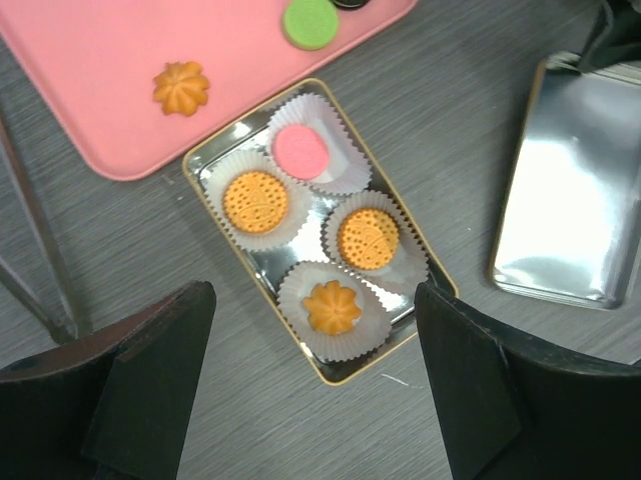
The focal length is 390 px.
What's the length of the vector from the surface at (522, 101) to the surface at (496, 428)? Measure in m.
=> Roughly 0.326m.
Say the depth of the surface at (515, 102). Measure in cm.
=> Maybe 33.3cm.
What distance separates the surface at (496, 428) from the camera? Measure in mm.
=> 83mm from the camera.
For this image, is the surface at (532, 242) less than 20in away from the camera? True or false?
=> True
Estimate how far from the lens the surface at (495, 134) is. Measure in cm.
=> I'd say 33.1cm.
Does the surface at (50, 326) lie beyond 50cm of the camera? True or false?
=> False
